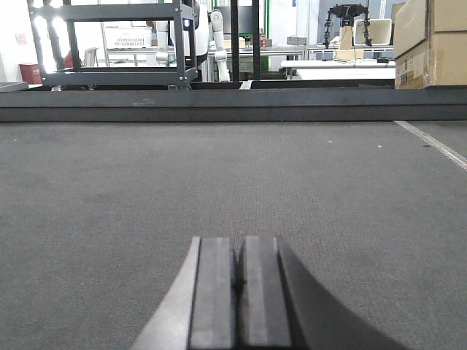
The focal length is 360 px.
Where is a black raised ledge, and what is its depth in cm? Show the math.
Position in the image: (234, 112)
Edges: (233, 90), (233, 122)
Apparent size = 122 - 90 = 32 px
Physical size ≈ 8.0 cm
Distance from the camera = focal length * physical size / apparent size = 360 * 8.0 / 32 = 90.0 cm
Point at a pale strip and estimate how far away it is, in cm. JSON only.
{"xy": [438, 145], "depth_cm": 70.0}
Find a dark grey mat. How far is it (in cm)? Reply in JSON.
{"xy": [109, 190], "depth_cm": 54.0}
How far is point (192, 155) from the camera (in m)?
0.681
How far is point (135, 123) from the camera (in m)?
0.925
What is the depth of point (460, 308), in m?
0.299
